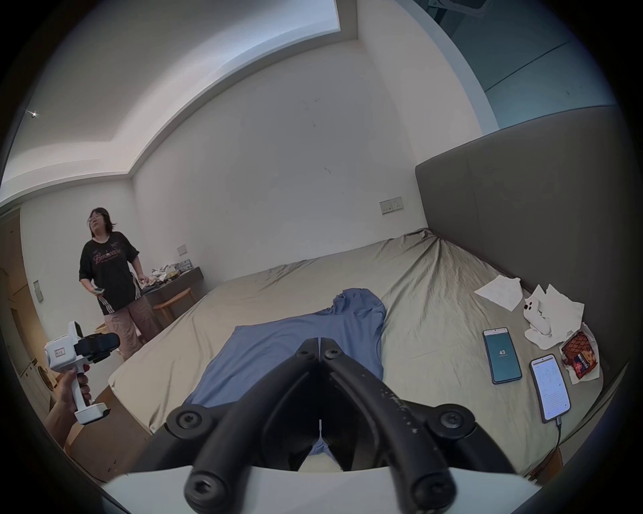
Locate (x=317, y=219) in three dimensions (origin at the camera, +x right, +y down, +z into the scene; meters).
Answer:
(-0.032, -0.300, 1.467)

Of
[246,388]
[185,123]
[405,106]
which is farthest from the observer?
[185,123]

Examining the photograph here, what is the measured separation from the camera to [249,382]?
457 mm

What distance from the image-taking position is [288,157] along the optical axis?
134.9 centimetres

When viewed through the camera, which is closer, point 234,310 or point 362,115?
point 234,310

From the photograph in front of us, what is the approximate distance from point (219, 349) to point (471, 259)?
1.17 m

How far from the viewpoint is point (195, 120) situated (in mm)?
1321

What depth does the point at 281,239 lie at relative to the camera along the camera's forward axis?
156.8 cm

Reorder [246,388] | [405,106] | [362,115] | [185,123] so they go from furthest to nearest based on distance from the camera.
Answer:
[185,123]
[362,115]
[405,106]
[246,388]

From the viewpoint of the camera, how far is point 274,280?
1340 millimetres

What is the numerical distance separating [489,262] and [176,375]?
1348mm

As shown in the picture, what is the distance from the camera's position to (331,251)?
5.017 feet

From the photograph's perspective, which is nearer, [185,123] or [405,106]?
[405,106]

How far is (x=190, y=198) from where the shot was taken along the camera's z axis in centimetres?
158.5

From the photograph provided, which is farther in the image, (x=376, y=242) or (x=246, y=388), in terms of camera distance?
(x=376, y=242)

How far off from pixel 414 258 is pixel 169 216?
7.893ft

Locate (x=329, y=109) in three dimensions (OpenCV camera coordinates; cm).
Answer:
(5.7, -115.0, 118.0)

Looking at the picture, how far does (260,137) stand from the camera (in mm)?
1321

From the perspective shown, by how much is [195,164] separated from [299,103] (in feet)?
3.77

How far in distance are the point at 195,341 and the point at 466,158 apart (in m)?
1.46

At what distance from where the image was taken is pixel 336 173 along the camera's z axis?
4.384ft

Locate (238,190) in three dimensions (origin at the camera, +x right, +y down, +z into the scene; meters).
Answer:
(-0.728, -0.585, 1.490)

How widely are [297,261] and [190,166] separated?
4.855ft
